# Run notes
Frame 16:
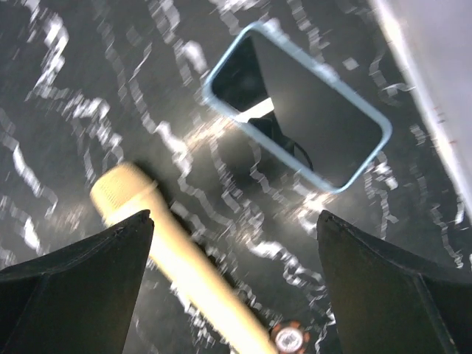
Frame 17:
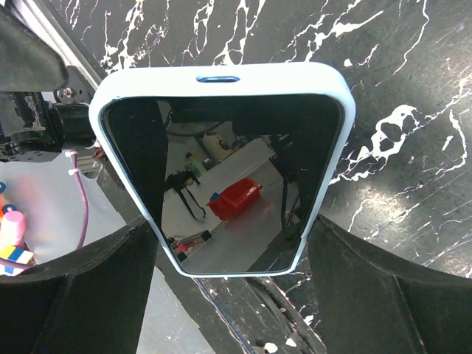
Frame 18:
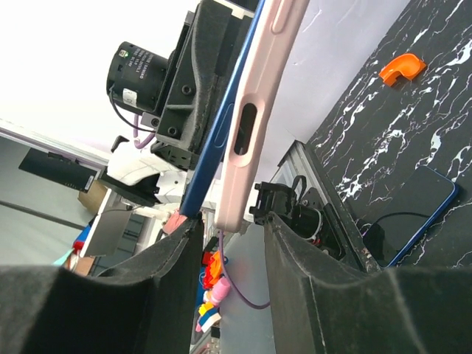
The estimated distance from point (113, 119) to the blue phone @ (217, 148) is 74 cm.
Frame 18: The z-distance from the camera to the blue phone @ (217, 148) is 11 cm.
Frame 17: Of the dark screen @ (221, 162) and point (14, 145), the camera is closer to the dark screen @ (221, 162).
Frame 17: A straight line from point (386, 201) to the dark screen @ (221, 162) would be 17 cm long.
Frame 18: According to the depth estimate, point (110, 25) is 64 cm from the camera.
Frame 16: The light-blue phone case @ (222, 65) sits 25 cm from the camera.
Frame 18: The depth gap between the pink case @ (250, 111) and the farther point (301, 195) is 58 cm.
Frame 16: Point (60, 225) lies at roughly 29 cm from the camera.
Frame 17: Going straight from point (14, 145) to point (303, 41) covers 31 cm.
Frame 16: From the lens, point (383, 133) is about 25 cm away.
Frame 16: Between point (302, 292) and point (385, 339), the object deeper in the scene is point (302, 292).
